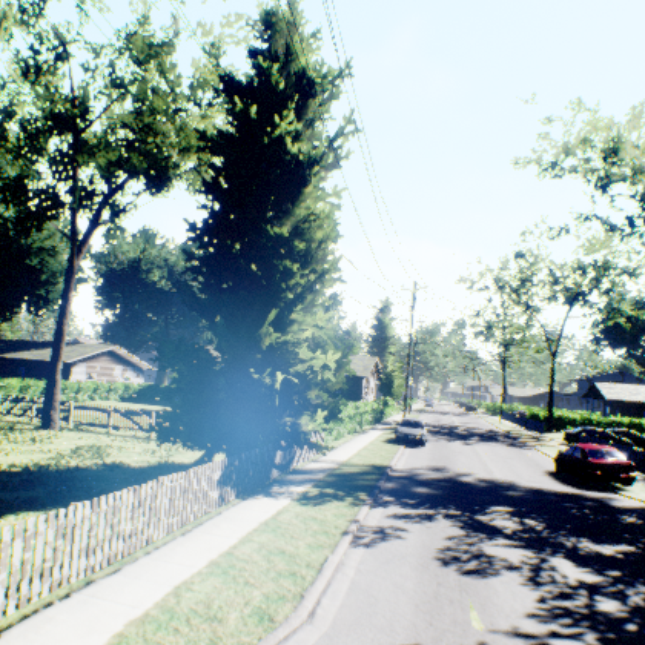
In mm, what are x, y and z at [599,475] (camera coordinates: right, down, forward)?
(11478, 6442, 20520)

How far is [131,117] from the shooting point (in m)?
27.1

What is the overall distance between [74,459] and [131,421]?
8206 millimetres

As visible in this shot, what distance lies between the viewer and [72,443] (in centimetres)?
2048

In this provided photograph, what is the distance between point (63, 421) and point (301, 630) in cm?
2379

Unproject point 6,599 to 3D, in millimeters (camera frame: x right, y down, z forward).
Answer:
(-4145, 3639, 5909)

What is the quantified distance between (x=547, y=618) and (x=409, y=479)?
11.3 metres

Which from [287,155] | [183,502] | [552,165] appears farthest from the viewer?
[552,165]

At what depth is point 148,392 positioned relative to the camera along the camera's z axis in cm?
5316

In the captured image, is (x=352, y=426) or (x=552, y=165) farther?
(x=352, y=426)

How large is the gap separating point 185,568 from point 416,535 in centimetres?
594

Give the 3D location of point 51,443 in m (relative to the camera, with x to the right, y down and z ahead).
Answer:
(-11.44, 5.11, 19.72)

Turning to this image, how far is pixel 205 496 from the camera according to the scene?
447 inches

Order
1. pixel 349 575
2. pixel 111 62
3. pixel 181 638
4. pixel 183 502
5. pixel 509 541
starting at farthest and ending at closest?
pixel 111 62
pixel 509 541
pixel 183 502
pixel 349 575
pixel 181 638

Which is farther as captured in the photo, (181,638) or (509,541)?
(509,541)

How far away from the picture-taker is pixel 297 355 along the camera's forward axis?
15.8 m

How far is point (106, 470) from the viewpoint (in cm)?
1556

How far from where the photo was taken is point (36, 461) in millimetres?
15997

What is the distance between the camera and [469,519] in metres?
13.4

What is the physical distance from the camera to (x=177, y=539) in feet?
30.6

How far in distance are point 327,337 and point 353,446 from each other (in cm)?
1242

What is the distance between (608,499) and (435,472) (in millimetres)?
6426

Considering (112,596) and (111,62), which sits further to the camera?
(111,62)
